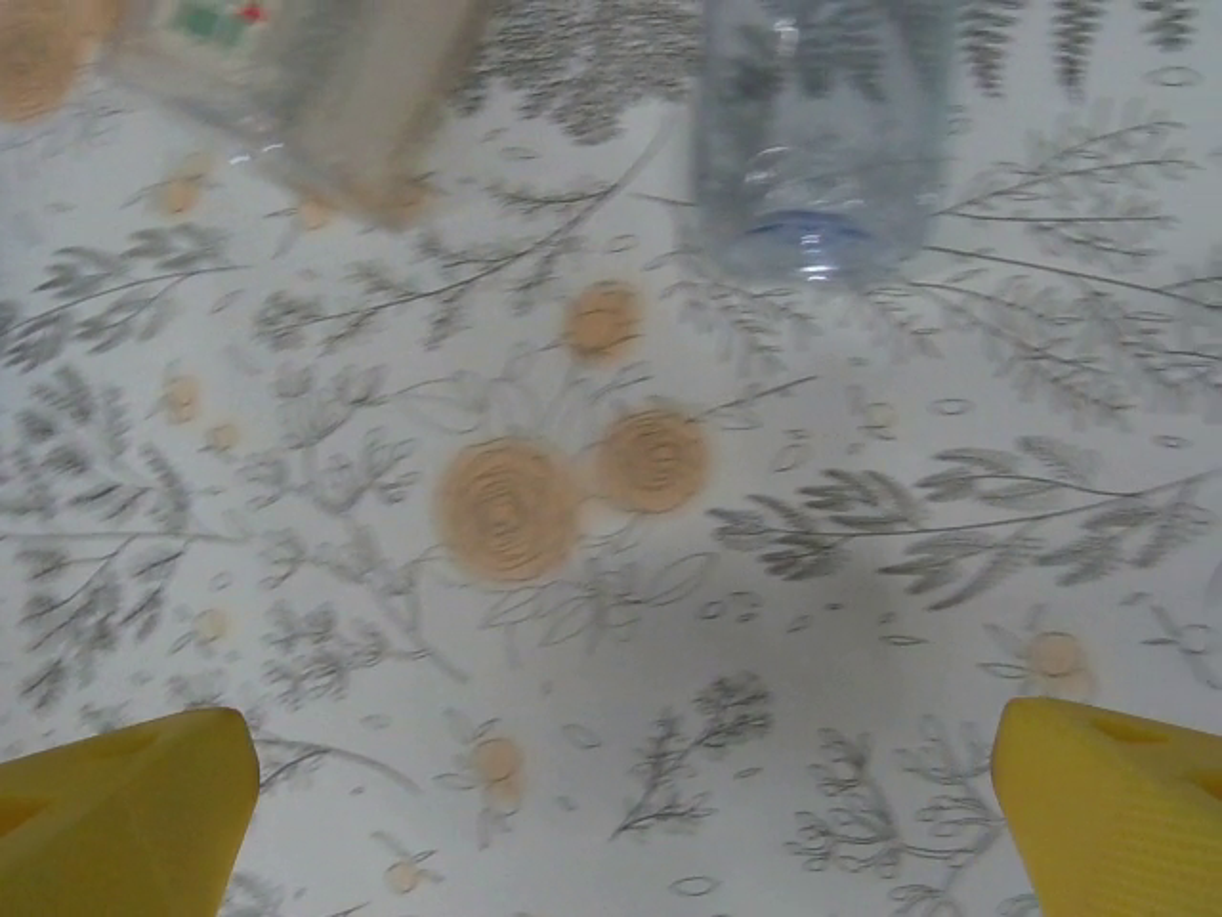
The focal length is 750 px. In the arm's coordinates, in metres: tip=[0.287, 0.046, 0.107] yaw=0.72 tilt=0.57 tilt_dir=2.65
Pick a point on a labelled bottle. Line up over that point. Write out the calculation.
Labelled bottle: at (818, 134)
Where the gripper would land: (706, 634)
Offset right in the picture ~ 0.032 m
Offset up in the picture ~ 0.123 m
Picture right, in the arm's axes = (cos(yaw), sin(yaw)) = (cos(0.72), sin(0.72)) = (0.752, 0.659)
Picture up, in the arm's axes = (-sin(yaw), cos(yaw)) = (-0.659, 0.752)
Move = offset right * picture right + offset up * picture up = 0.032 * (0.752, 0.659) + 0.123 * (-0.659, 0.752) = (-0.057, 0.114) m
Target = tip + move = (0.287, 0.046) + (-0.057, 0.114) = (0.230, 0.160) m
Length of the move = sqrt((-0.057)**2 + 0.114**2) = 0.127 m
Already lined up (within 0.02 m)? 0.127 >= 0.02, so no
